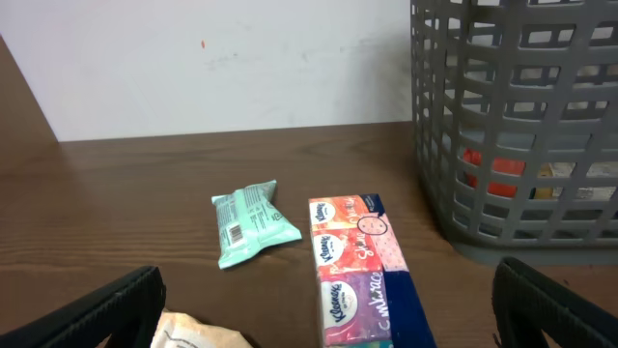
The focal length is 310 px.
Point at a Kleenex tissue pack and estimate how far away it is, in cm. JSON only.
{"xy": [362, 271], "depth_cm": 23.9}
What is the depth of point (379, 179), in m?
0.45
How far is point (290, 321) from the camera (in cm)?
26.9
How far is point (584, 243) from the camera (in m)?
0.27
